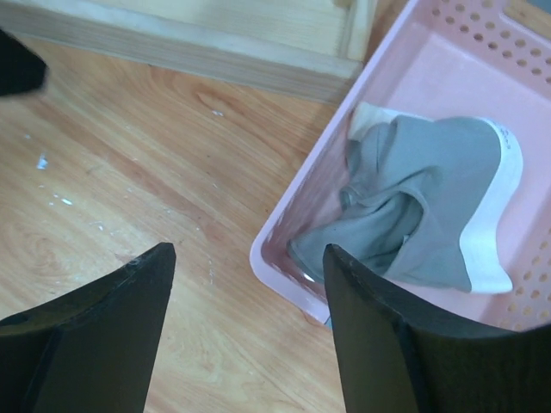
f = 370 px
Input: The spot at pixel [402, 65] is how far from the camera? Give it in inches. Roughly is fine. Reply in plain English.
Output: 14 inches, roughly.
Input: Guess how far the spot at pixel [0, 170] is from the lens. Give it in inches. Roughly is fine. Reply in plain English.
Output: I'd estimate 12 inches.
Input: Find the distance between the spot at pixel [404, 30] and the spot at pixel [287, 56]. Give it in inches. Roughly is fine. Reply in plain English.
Output: I'd say 4 inches.
Input: Estimate the true distance between the spot at pixel [402, 65] and the spot at pixel [0, 170]. Give it in inches. Roughly is fine. Reply in plain English.
Output: Straight line: 15 inches.
